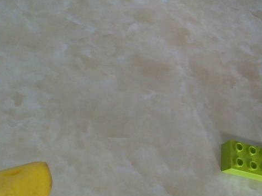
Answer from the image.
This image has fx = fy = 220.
[request] to reach the lime green brick near (250, 160) do the jaws go right?
[reply] Yep
[request] What's the distance from my viewpoint to the lime green brick near (250, 160)?
[reply] 22.9 centimeters
